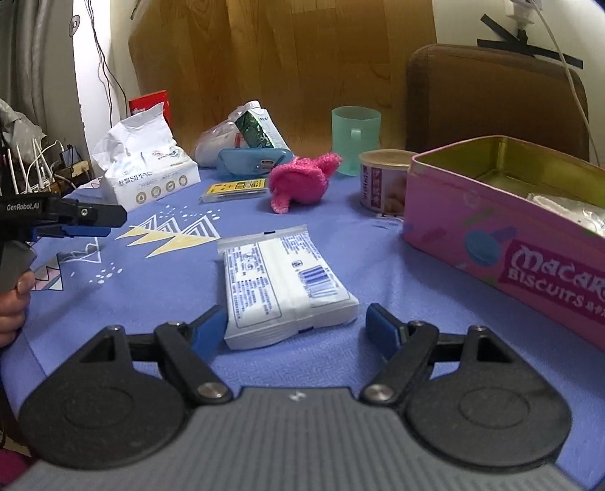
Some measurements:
<question>Scanning the photo from left to right, which object comes up first: the flat white tissue pack at (282, 280) or the large tissue pack at (149, 170)?</question>
<answer>the large tissue pack</answer>
<question>If only the left half of the picture were kept, would the large tissue pack at (149, 170) be cropped out?</question>
<answer>no</answer>
<question>Shifting the flat white tissue pack at (282, 280) which way, right or left in the camera view, would widen the horizontal gap between it and the brown chair at (492, 102)?</question>
<answer>left</answer>
<question>Would swinging the camera left bring the open pink biscuit tin at (503, 242) closer to the middle of the image?</question>
<answer>no</answer>
<question>Would it be correct to say the large tissue pack at (149, 170) sits farther from the lens than the flat white tissue pack at (282, 280)?</question>
<answer>yes</answer>
<question>Under the rule 'ignore the large tissue pack at (149, 170) unless it is the nearer of it and the flat white tissue pack at (282, 280) to the lens', is the large tissue pack at (149, 170) ignored?</question>
<answer>yes</answer>
